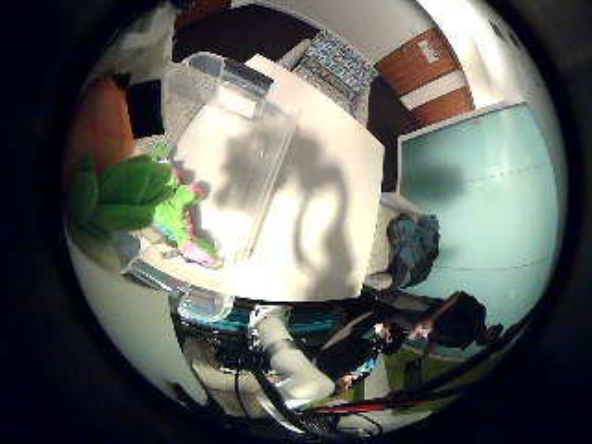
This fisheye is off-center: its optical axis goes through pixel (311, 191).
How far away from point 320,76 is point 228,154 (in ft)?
4.279

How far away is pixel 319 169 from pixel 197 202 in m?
0.384

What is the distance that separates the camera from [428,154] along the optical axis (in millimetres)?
2005

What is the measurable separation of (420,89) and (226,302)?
17.220 feet

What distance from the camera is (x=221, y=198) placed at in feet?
1.010

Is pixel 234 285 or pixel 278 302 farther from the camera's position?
pixel 278 302

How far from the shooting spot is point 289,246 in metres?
0.399

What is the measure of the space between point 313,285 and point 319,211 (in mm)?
262

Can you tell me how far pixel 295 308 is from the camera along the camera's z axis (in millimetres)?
409

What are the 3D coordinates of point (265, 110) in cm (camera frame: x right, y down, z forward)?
(-11.3, -18.4, 29.0)

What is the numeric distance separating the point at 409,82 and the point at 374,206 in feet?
14.935

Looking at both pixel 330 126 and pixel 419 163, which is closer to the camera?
pixel 330 126

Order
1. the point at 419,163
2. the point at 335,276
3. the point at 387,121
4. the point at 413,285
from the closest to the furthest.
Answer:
the point at 335,276 → the point at 413,285 → the point at 419,163 → the point at 387,121

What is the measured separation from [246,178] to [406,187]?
8.597 feet

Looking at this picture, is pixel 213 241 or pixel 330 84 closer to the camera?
pixel 213 241

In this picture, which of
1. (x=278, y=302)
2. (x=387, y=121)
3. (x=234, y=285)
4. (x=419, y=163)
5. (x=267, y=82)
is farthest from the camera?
(x=387, y=121)

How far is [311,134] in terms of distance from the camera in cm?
49.7

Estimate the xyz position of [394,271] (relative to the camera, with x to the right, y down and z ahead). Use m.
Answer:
(0.737, 0.751, 1.032)

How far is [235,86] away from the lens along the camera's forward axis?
239 mm

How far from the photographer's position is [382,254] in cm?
113.0

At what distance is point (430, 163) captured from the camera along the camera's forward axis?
6.348ft

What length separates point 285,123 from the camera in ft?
0.873

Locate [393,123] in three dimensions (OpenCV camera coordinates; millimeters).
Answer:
(1886, -1555, 2844)
